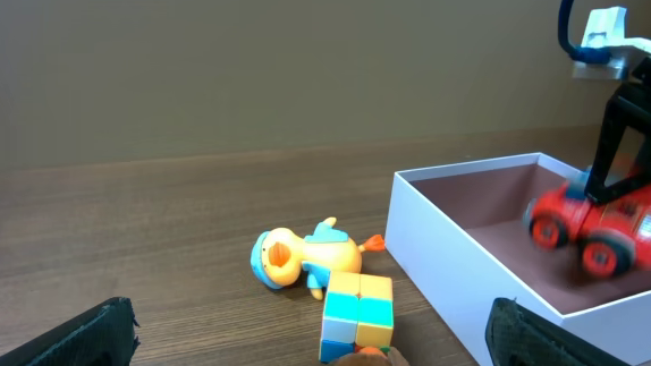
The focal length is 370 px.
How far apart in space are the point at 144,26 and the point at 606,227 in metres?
0.568

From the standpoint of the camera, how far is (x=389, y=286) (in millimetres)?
287

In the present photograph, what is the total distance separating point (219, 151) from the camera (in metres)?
0.610

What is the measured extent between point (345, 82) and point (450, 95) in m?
0.210

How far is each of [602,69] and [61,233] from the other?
0.546 m

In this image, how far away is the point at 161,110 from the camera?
0.555 meters

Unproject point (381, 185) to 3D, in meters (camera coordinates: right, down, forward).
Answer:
(0.080, 0.003, 0.534)

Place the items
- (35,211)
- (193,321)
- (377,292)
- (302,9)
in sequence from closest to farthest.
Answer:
(377,292) < (193,321) < (35,211) < (302,9)

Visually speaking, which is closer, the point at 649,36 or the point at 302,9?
the point at 302,9

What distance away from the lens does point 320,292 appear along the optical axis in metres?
0.332

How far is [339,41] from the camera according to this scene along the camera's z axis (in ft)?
1.908

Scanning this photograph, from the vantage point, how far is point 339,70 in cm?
60.5

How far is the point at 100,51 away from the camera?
495mm

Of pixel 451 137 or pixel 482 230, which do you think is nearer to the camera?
pixel 482 230

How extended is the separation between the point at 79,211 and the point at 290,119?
1.100 feet

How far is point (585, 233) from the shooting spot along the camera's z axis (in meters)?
0.300

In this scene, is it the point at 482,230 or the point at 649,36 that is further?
the point at 649,36

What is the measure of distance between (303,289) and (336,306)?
0.087 meters

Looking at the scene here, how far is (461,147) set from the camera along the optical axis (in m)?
0.668

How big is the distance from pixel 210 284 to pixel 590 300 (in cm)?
35.7

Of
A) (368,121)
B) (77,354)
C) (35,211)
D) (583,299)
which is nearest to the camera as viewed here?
(77,354)

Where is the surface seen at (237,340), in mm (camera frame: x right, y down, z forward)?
(-71, 126, 291)

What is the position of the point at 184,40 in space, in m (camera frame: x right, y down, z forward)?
(-0.202, -0.204, 0.518)
